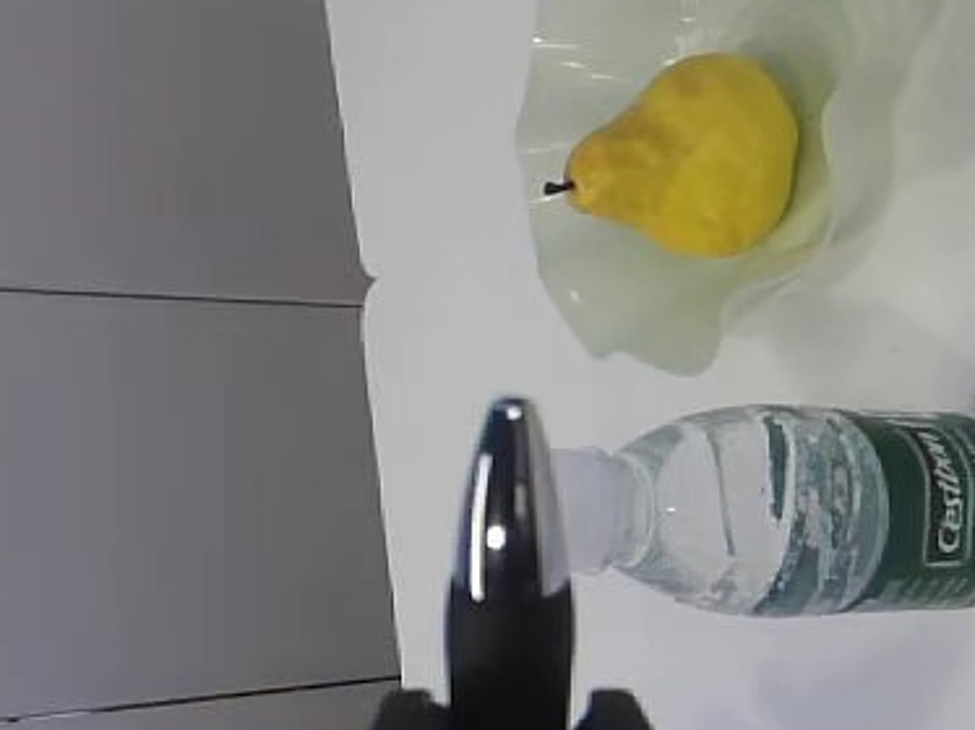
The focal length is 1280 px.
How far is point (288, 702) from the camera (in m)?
1.290
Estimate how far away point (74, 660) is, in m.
1.203
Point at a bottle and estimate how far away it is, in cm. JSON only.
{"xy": [765, 509], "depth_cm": 33.5}
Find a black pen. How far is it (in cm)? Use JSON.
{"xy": [512, 587], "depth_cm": 10.8}
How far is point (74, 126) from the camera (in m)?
1.378
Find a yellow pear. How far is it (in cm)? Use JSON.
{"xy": [692, 168], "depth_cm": 47.1}
